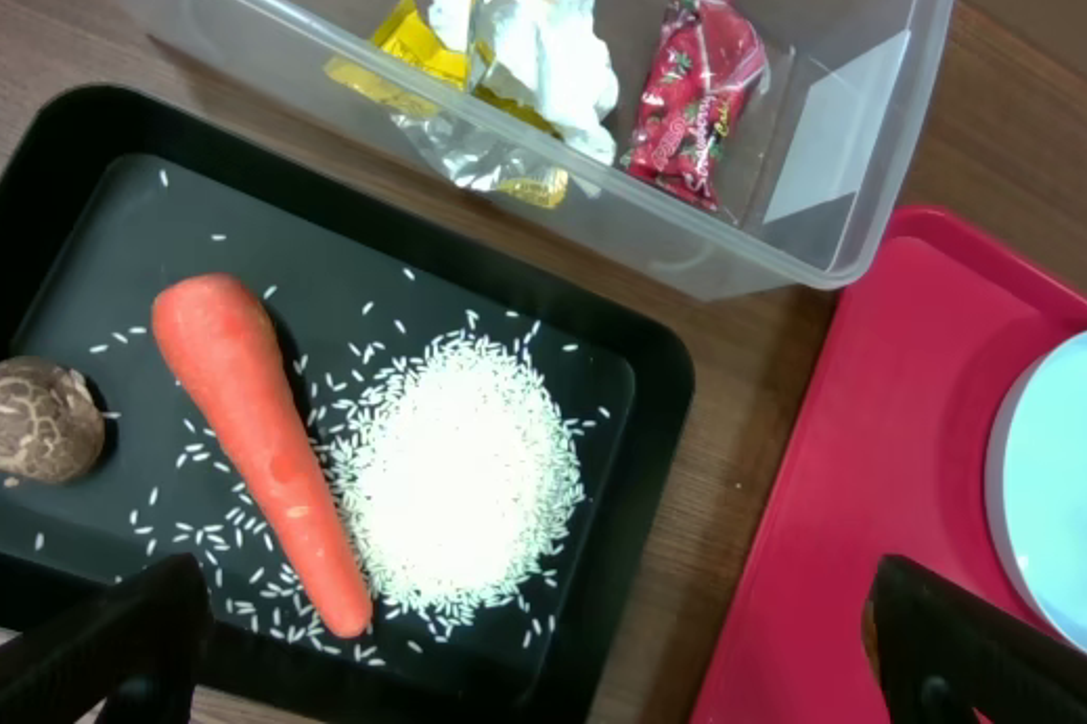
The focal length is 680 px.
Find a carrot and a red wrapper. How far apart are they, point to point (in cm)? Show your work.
Carrot: pixel (214, 333), depth ≈ 24.4 cm
Red wrapper: pixel (706, 68), depth ≈ 32.2 cm
Offset in the image plane ≈ 23.4 cm
Depth offset = 32.2 - 24.4 = 7.8 cm
Total distance = √(offset in the image plane² + depth offset²) = √(23.4² + 7.8²) = 24.7 cm
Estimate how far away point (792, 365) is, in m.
0.351
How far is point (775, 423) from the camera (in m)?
0.345
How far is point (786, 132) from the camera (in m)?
0.352
